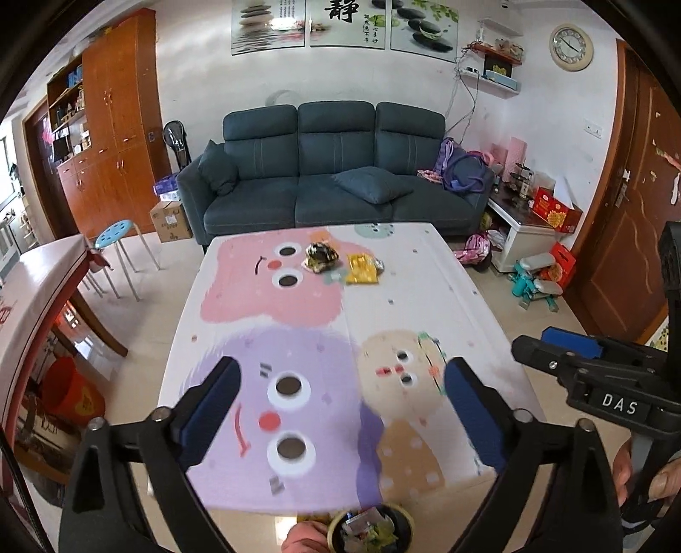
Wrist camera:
hey which is further back, the spot at pixel (486, 220) or the spot at pixel (489, 363)

spot at pixel (486, 220)

What distance is the spot at pixel (494, 269) from the camera at? [meters]

1.652

Find the distance between the spot at pixel (555, 242) and the camera. [meters]

1.407

Can you tell how far the spot at pixel (397, 293) is from the camera? [meters]

0.536

Is the spot at pixel (200, 419) or the spot at pixel (311, 416) the nearer one?

spot at pixel (200, 419)

Please give distance of the spot at pixel (486, 220) from the spot at pixel (200, 419). [meters]

2.155

